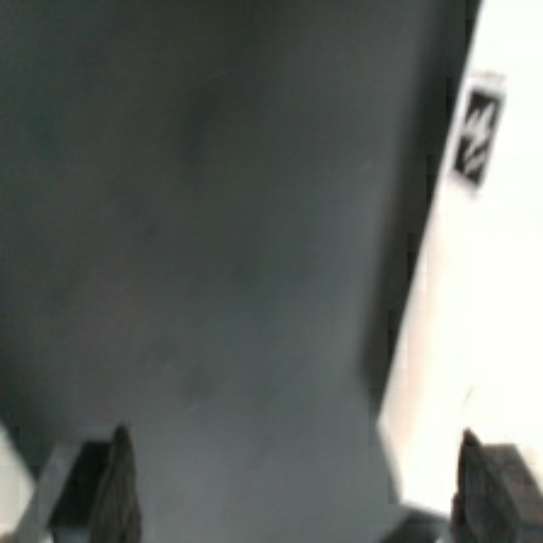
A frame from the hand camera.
Say whether the surface at (x=54, y=253) sits closer to the lens than the surface at (x=209, y=444) does. Yes or no?
yes
For the surface at (x=299, y=107) and the surface at (x=415, y=374), which is farther from the camera?
the surface at (x=415, y=374)
Less than 28 centimeters from the camera: is that where the surface at (x=301, y=398) is? Yes or no?
yes
What's the depth of the surface at (x=289, y=357) in this frame?
17.9 centimeters
How much distance separates the camera from the surface at (x=473, y=76)?
16.4 centimeters
What is the Euclidean distance between the surface at (x=299, y=107) and the surface at (x=415, y=374)?
9.3 centimeters
Say how far the surface at (x=289, y=357) is from the surface at (x=301, y=398).
1.4 centimeters
Please compute the straight-line distance between the surface at (x=54, y=253) and the surface at (x=473, y=76).
17.9 centimeters
